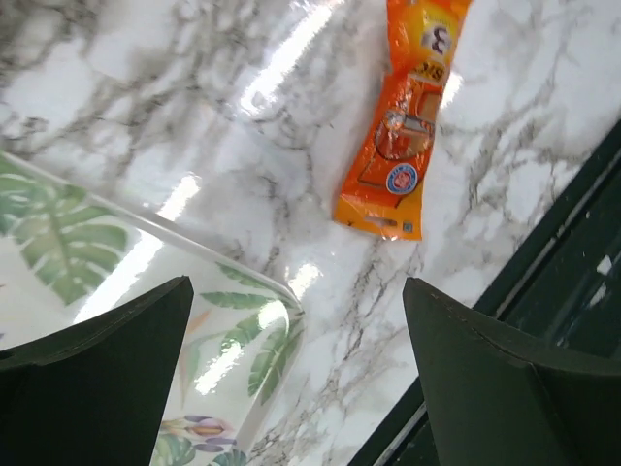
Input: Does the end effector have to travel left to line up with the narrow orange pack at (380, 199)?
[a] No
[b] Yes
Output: a
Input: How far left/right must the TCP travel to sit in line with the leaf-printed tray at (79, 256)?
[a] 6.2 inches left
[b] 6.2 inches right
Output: a
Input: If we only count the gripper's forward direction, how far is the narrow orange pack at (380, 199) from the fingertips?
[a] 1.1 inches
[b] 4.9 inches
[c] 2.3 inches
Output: b
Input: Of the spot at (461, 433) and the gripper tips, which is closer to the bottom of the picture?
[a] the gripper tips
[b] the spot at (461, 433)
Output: b
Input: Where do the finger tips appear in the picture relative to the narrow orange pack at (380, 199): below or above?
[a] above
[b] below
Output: b
